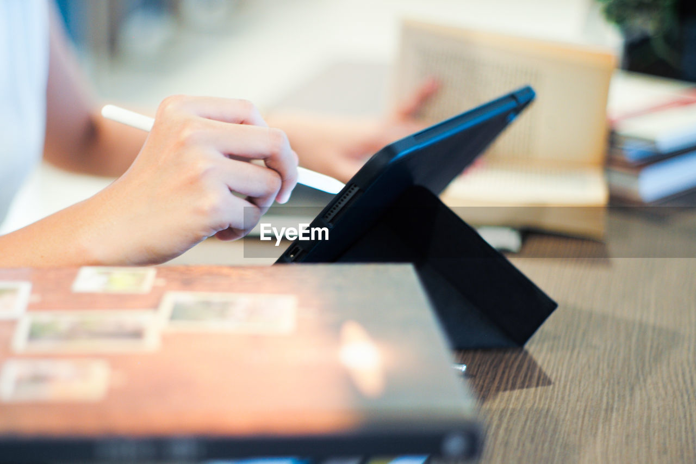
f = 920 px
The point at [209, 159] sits 20 inches from the camera.
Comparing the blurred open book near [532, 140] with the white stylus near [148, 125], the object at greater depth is the blurred open book.
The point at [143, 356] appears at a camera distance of 15 inches.
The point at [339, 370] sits 15 inches from the camera.
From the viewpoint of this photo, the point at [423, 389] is 15 inches away.
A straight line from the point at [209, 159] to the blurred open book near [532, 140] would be 18 inches long.
